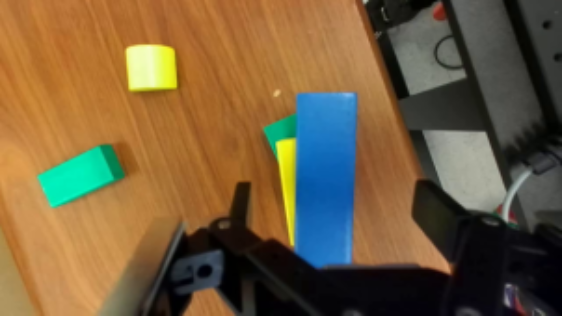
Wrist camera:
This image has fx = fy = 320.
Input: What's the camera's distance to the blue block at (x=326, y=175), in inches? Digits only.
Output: 7.2
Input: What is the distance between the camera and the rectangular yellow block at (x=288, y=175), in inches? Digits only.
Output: 7.9
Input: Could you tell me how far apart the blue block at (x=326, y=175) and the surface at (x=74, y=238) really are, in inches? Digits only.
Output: 9.2
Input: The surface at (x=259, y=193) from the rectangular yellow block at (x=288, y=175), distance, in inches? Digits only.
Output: 2.6
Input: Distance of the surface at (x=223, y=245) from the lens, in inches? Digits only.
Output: 4.1
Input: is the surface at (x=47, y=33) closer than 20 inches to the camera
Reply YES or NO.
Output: YES.
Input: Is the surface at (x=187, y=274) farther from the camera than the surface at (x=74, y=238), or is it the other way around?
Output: surface at (x=74, y=238)
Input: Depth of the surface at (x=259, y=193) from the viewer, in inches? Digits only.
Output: 10.3
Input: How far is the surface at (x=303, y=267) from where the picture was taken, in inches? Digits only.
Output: 3.4
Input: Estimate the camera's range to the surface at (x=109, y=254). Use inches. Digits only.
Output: 11.0
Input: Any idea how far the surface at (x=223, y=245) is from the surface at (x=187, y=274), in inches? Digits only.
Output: 0.7
